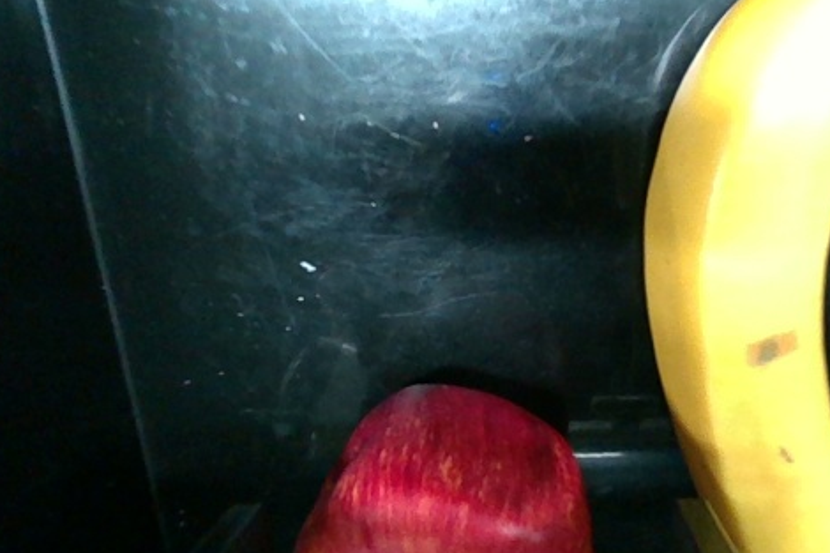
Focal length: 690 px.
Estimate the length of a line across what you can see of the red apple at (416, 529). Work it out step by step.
Real span ~ 6.2 cm
Edges: (302, 529), (590, 529)
Apparent span = 590 - 302 = 288 px
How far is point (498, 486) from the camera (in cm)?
14.3
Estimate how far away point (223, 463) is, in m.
0.195
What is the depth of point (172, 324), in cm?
18.3
